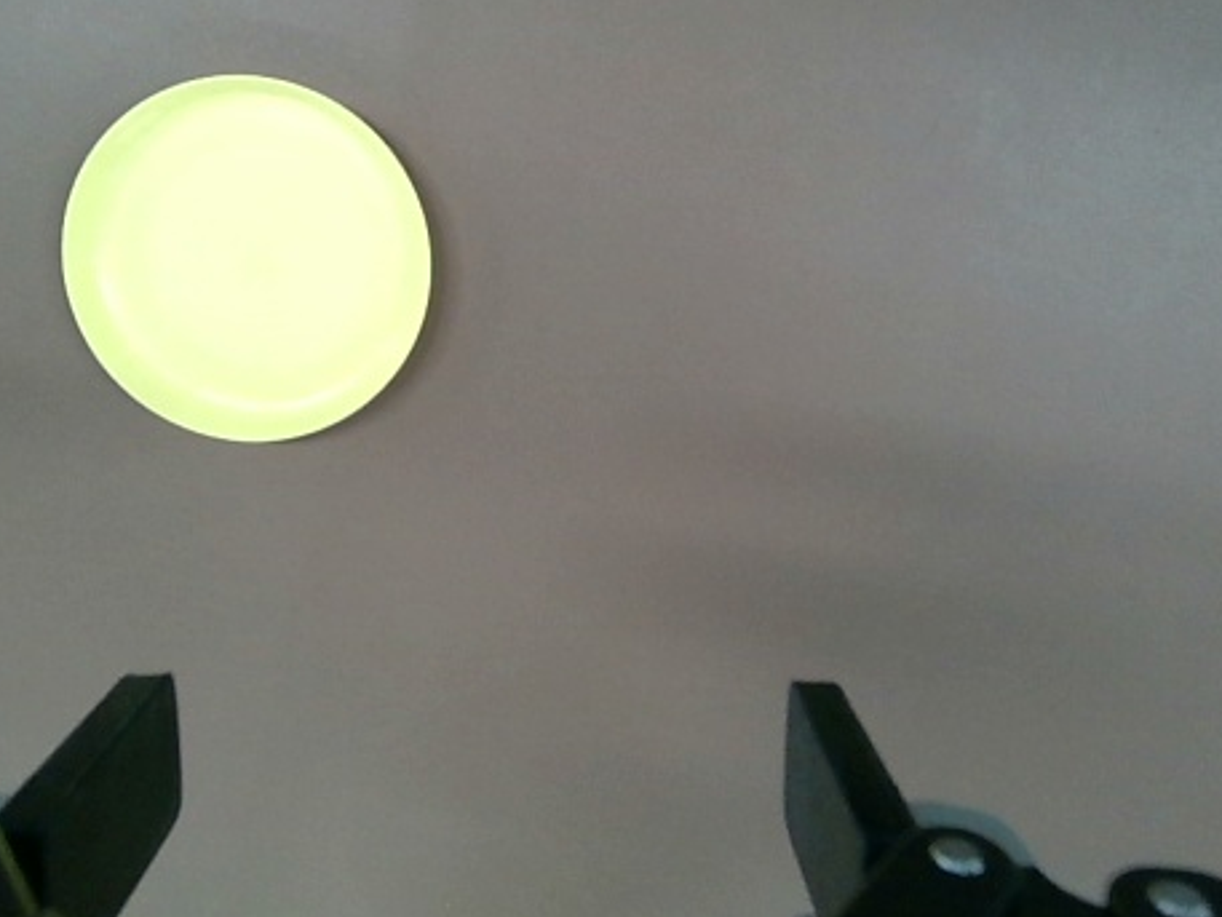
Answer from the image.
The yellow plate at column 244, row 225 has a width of one hundred eighty-four millimetres.
